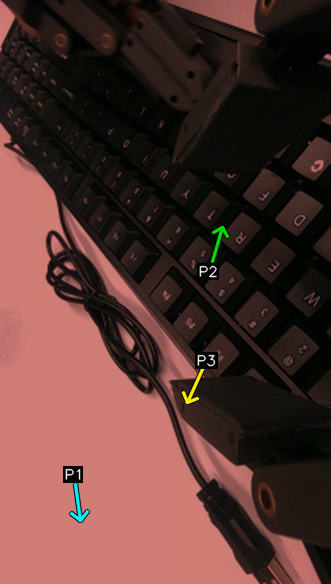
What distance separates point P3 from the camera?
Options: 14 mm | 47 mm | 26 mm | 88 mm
88 mm
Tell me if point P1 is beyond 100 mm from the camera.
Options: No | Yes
Yes
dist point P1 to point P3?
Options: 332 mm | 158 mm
158 mm
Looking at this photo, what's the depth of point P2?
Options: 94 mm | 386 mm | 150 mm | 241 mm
150 mm
